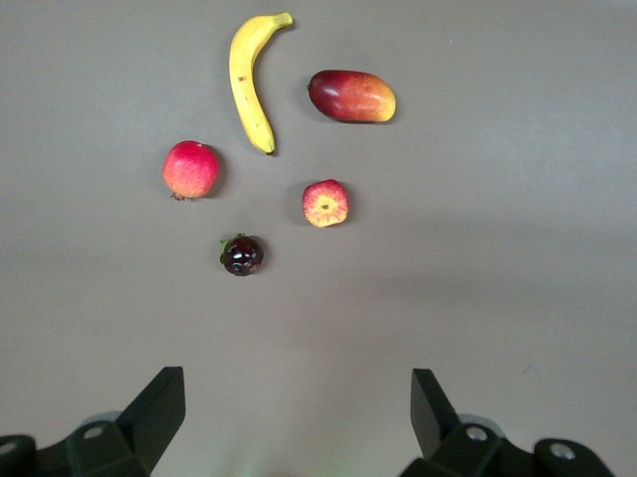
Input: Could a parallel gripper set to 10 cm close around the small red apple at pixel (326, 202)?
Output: yes
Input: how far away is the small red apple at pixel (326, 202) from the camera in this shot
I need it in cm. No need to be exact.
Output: approximately 53 cm
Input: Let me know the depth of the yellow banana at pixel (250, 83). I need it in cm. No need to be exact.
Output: approximately 53 cm
